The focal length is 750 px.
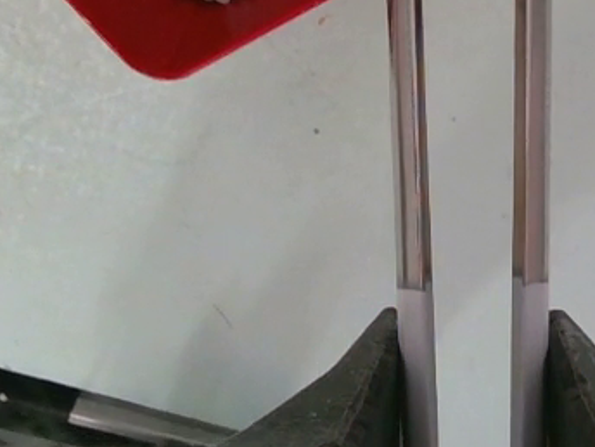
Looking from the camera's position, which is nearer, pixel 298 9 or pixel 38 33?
pixel 298 9

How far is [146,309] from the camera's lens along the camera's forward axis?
0.353 m

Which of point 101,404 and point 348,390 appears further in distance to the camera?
point 101,404

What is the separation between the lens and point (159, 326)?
35.9 centimetres

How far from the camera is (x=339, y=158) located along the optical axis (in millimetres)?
289

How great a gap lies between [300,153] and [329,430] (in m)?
0.209

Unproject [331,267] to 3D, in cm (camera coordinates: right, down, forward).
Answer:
(1.6, 1.9, 32.7)

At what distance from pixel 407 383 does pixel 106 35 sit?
119 mm

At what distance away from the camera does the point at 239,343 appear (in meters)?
0.364

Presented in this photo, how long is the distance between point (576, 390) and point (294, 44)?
0.192m

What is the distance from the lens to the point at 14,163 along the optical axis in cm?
30.6

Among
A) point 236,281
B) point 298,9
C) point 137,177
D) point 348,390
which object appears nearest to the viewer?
point 348,390

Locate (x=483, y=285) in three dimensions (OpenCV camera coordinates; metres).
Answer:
(0.083, 0.028, 0.325)

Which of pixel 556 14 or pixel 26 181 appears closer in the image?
pixel 556 14

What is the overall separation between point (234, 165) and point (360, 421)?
8.46 inches

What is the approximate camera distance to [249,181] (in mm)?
301

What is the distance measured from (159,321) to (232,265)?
0.050m

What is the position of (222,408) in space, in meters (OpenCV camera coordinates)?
(-0.036, 0.094, 0.397)

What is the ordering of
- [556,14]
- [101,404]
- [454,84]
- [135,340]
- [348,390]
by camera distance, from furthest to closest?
[101,404] > [135,340] > [454,84] > [556,14] > [348,390]

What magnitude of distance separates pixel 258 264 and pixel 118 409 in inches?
5.08

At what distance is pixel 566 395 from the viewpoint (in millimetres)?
91

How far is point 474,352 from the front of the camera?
0.356 metres

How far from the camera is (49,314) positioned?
0.359 m
